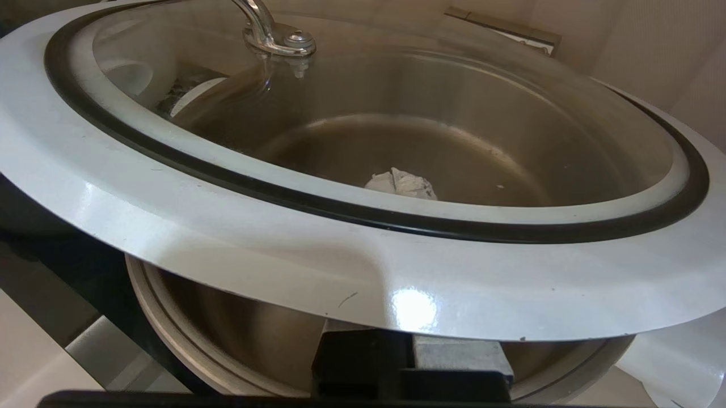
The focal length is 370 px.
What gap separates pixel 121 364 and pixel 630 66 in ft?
1.63

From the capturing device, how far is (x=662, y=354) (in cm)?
17.9

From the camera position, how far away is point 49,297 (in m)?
0.30

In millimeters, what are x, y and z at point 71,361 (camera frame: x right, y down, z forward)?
(-218, 114, 268)

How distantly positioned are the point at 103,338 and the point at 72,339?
2.3 cm

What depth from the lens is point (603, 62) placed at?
1.129 ft

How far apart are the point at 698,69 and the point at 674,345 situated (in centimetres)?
26.2

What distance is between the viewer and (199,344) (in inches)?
5.66

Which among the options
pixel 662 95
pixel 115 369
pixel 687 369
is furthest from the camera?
pixel 662 95

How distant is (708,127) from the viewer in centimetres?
32.6

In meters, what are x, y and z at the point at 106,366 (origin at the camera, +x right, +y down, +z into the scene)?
(-0.189, 0.116, 0.265)

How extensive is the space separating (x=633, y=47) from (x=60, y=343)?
53.8 centimetres

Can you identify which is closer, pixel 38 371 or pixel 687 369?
pixel 687 369

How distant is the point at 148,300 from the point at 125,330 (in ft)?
0.58

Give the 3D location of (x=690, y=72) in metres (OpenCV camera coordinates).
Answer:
(0.281, -0.117, 0.311)

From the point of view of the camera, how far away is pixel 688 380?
175 mm

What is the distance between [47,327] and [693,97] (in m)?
0.58

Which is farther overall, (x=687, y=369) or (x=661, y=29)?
(x=661, y=29)

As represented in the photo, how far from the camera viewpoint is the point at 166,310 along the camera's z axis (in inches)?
5.97

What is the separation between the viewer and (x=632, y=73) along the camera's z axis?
1.104ft

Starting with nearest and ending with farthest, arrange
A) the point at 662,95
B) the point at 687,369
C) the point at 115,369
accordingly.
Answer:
the point at 687,369, the point at 115,369, the point at 662,95

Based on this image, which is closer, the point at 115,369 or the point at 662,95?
the point at 115,369

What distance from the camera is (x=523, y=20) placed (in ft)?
1.19
